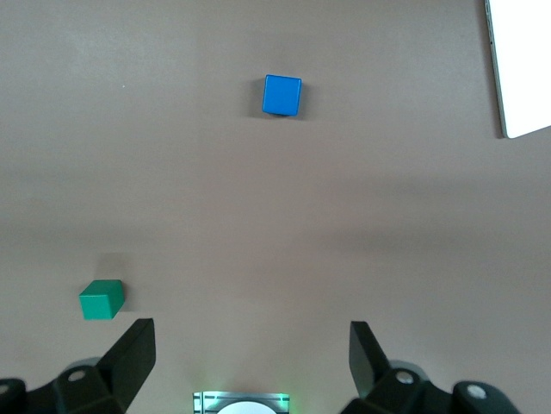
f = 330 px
Between point (132, 329) and point (20, 59), the one closer to the camera is point (132, 329).
The distance from the camera to point (160, 386) is 66.6 cm.
Of point (89, 260) and point (60, 14), the one with the larger depth is point (89, 260).
The distance between the lens and point (185, 117) is 51.0 cm.
The photo places point (247, 251) at a depth of 57.8 cm.
A string stretched from point (89, 260) to point (185, 117) would measure 30.5 cm.
